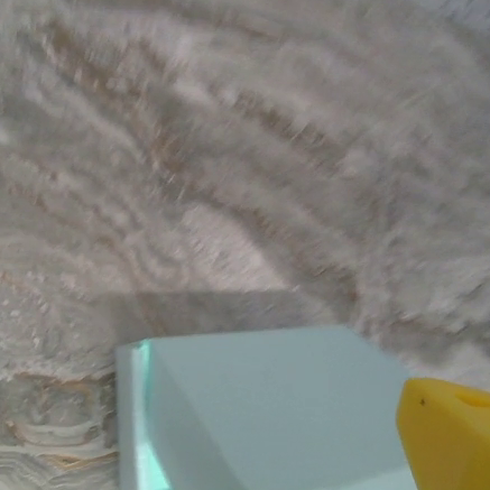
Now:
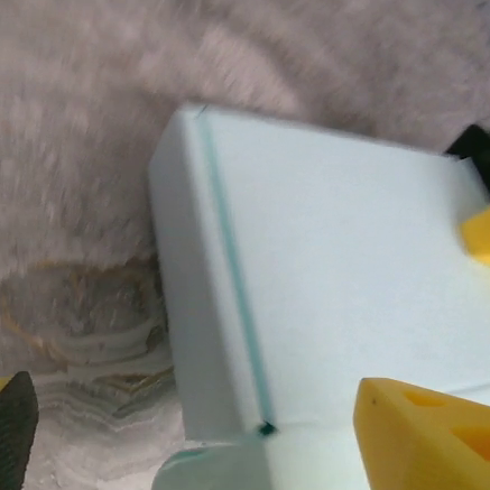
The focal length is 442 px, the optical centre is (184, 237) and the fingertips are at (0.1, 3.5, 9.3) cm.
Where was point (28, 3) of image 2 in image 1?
[49, 211]
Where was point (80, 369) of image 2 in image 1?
[32, 446]
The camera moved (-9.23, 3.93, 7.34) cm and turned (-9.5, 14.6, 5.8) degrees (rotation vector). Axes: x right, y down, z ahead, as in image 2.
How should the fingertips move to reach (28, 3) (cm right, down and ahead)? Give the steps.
In image 1: (49, 211)
Lens distortion: small
Without the rotation = (49, 211) rotated by (9.5, -14.6, -5.8) degrees = (-99, 150)
Shift in y = 150 - 3 = 147 px
Pixels from centre = 150 - 237 = -87 px
Depth = (focal length * move down - pixels from centre * move ahead) / shift = (442 * 3.93 - (-87) * 7.34) / 147 = (1737.06 - (-638.58)) / 147 = 2375.64 / 147 = 16.2 cm
Right of the camera = (x - centre x) * depth / focal length = (28 - 184) * 16.2 / 442 = -5.7 cm
Down from the camera = (y - centre y) * depth / focal length = (3 - 237) * 16.2 / 442 = -8.6 cm
Offset = (right, down, depth) - fingertips = (-5.7, -8.6, 16.2) - (0.1, 3.5, 9.3) = (-5.8, -12.1, 6.9) cm
Would closing now pinch that exact spot? no
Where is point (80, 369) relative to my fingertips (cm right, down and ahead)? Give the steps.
In image 1: (32, 446)
Lens distortion: small
Without the rotation = (32, 446) rotated by (9.5, -14.6, -5.8) degrees = (-72, 402)
Shift in x = -72 - 80 = -152 px
Pixels from centre = -72 - 184 = -256 px
Depth = (focal length * move right - pixels from centre * move ahead) / shift = (442 * (-9.23) - (-256) * 7.34) / (-152) = (-4079.66 - (-1879.04)) / (-152) = -2200.62 / (-152) = 14.5 cm
Right of the camera = (x - centre x) * depth / focal length = (80 - 184) * 14.5 / 442 = -3.4 cm
Down from the camera = (y - centre y) * depth / focal length = (369 - 237) * 14.5 / 442 = 4.3 cm
Offset = (right, down, depth) - fingertips = (-3.4, 4.3, 14.5) - (0.1, 3.5, 9.3) = (-3.5, 0.8, 5.2) cm
Would closing now pinch that exact spot? no
